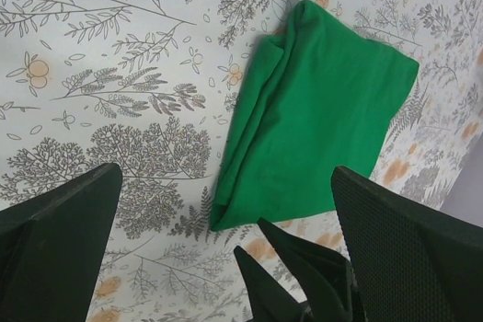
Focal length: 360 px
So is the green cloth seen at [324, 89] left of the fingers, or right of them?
Right.
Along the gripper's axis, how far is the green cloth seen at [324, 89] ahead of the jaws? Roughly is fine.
6 in.
